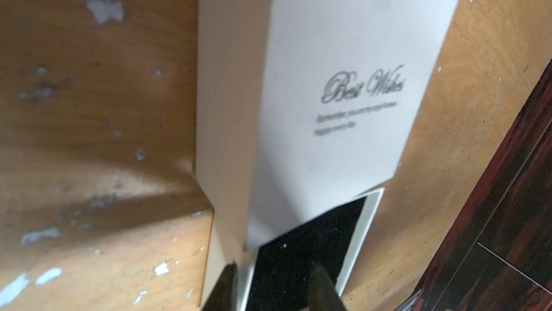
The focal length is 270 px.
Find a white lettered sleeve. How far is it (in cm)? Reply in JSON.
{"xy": [351, 49], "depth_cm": 6.7}
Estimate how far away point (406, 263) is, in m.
0.383
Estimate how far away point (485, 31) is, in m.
0.205
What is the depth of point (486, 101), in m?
0.280
